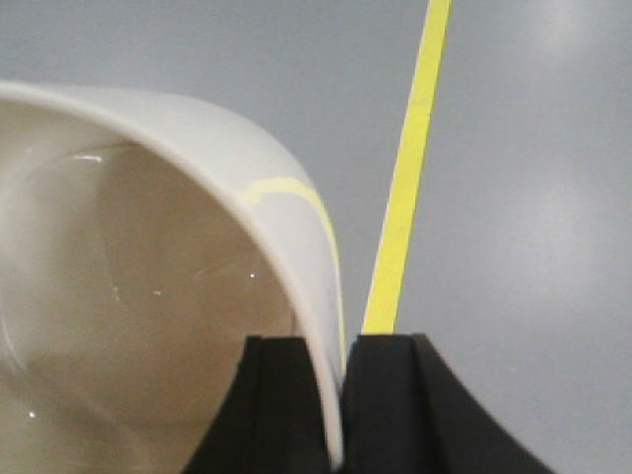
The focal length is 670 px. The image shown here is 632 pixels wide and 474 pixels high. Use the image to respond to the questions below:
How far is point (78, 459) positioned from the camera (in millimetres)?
182

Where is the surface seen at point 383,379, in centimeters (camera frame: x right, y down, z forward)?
(1.0, 2.1, 10.1)

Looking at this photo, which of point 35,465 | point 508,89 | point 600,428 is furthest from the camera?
point 508,89

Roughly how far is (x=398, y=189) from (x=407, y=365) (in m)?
1.24

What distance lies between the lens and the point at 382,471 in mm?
87

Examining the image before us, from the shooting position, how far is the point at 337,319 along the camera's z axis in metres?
0.13

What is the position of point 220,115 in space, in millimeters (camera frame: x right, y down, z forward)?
(-21, -26, 145)

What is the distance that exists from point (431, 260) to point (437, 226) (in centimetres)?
6.6

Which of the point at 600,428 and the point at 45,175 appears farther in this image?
the point at 600,428

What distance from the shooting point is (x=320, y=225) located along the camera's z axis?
0.469 ft

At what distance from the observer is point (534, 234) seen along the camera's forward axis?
1268 mm

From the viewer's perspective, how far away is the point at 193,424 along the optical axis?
197mm

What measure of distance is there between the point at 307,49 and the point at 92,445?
146.0 centimetres

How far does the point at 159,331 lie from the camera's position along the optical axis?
0.20m

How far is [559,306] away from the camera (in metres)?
1.20

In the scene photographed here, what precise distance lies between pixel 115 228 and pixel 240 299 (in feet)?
0.13

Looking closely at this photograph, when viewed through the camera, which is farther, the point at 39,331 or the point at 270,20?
the point at 270,20

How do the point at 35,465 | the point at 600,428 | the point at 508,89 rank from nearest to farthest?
the point at 35,465 → the point at 600,428 → the point at 508,89

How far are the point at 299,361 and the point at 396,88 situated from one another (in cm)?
143.2

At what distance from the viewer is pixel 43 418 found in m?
0.18

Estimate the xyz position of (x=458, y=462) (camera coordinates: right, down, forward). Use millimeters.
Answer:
(17, 26, 79)

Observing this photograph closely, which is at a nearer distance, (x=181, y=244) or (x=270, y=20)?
(x=181, y=244)

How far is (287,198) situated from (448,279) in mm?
1148
